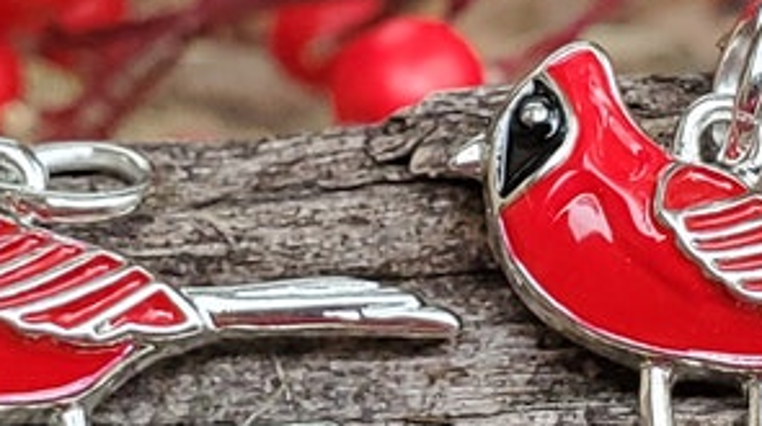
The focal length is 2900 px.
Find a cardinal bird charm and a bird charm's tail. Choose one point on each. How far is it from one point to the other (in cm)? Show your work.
Cardinal bird charm: at (719, 295), depth ≈ 10.8 cm
Bird charm's tail: at (321, 308), depth ≈ 10.8 cm
Difference in the image plane ≈ 1.5 cm
Depth difference = 10.8 − 10.8 = 0.0 cm
Straight-line distance = √(difference in the image plane² + depth difference²) = √(1.5² + 0.0²) = 1.5 cm
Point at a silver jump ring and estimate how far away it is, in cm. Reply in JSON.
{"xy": [83, 200], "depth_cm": 11.0}
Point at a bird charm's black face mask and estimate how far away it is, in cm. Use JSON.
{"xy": [530, 135], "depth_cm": 10.9}
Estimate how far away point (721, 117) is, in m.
0.110
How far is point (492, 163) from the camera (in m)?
0.109
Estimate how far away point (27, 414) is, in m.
0.108
